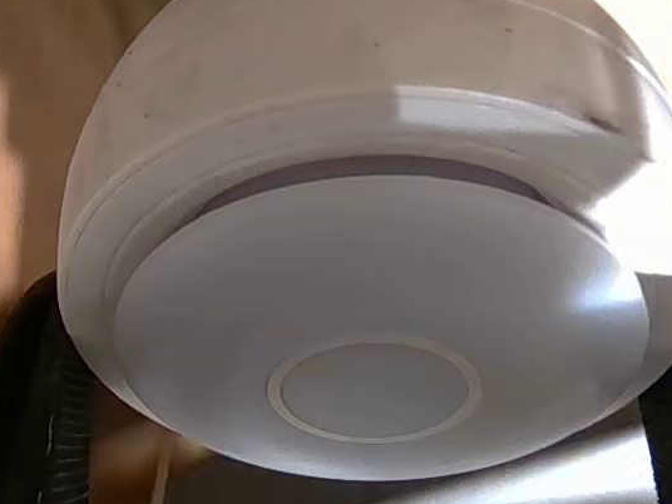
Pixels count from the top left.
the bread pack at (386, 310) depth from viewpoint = Bread pack not visible
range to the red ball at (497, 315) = Not in view
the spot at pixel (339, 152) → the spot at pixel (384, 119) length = 0.5 centimetres
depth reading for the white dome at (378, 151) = 7.5 centimetres
